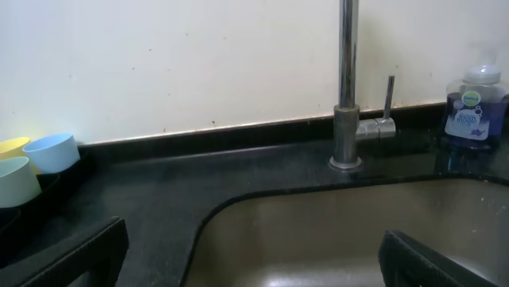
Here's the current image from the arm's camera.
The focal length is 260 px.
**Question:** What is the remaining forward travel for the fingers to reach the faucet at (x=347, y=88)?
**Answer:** 11.8 in

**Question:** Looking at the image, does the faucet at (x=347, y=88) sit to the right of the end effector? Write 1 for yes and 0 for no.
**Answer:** 1

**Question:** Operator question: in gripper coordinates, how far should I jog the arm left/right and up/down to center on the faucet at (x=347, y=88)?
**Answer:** right: 5.1 in, then down: 1.1 in

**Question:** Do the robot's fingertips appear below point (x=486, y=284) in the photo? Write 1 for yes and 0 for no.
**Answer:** 0

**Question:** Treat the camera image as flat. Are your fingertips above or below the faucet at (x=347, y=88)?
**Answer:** below

